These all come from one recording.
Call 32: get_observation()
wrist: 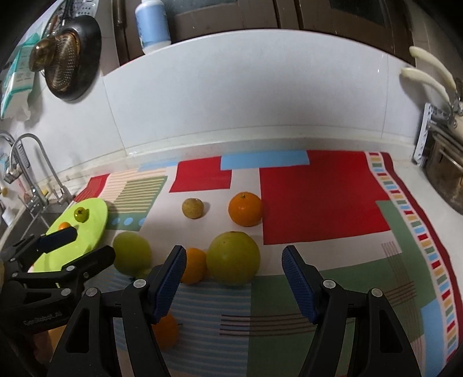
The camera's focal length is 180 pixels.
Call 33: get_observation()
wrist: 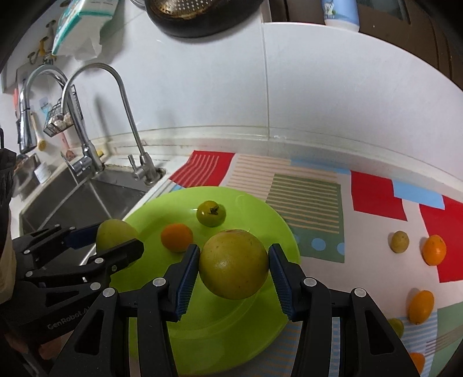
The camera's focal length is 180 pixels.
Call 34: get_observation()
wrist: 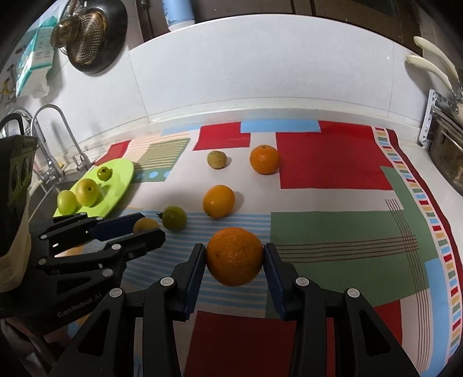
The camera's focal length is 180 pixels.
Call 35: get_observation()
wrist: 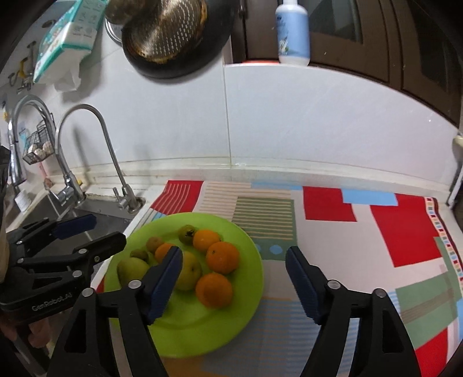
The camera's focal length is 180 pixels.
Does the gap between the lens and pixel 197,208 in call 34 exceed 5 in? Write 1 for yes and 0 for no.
1
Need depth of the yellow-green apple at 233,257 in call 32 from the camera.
5.4 in.
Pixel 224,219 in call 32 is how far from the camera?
9.1 in.
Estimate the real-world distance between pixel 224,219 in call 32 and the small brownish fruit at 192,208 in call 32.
1.7 in.
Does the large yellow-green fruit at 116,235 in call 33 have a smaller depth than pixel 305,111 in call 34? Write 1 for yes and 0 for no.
1
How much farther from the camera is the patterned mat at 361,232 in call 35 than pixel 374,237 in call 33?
3.2 in.
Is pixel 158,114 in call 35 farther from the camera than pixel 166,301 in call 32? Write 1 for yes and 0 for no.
1
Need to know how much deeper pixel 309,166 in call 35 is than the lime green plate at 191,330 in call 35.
7.4 in.
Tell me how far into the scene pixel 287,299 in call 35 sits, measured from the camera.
7.3 in.
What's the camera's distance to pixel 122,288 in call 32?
6.3 in.
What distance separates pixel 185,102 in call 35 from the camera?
11.9 in.
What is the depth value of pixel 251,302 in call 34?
5.1 in.
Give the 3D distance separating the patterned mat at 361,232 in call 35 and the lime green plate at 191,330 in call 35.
11.9 in.
